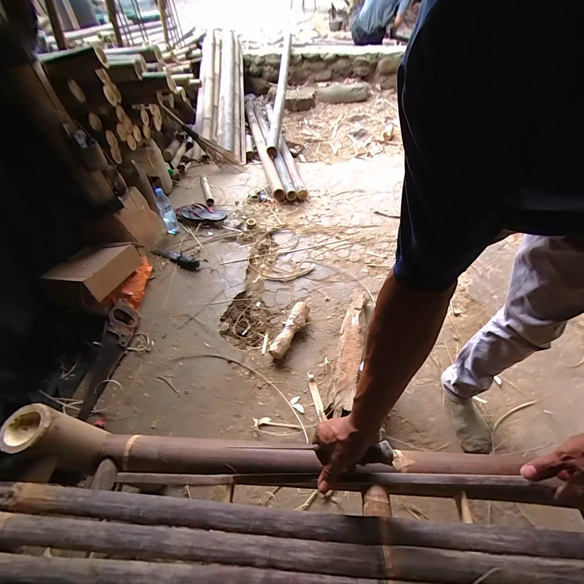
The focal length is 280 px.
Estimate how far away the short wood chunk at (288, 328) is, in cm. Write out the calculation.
Edges: (306, 303), (273, 359)
True size ~ 25.7 cm
Size in pixels = sqrt((306 - 273)**2 + (359 - 303)**2) = 65 px
Distance from the camera = focal length * true size / size in pixels = 280 * 25.7 / 65 = 110.7 cm
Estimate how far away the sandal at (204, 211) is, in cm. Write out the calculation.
Edges: (175, 212), (227, 213)
True size ~ 28.8 cm
Size in pixels = sqrt((227 - 175)**2 + (213 - 212)**2) = 52 px
Distance from the camera = focal length * true size / size in pixels = 280 * 28.8 / 52 = 155.1 cm
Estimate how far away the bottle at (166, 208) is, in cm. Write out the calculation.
Edges: (156, 187), (176, 233)
True size ~ 25.6 cm
Size in pixels = sqrt((176 - 156)**2 + (233 - 187)**2) = 50 px
Distance from the camera = focal length * true size / size in pixels = 280 * 25.6 / 50 = 143.4 cm
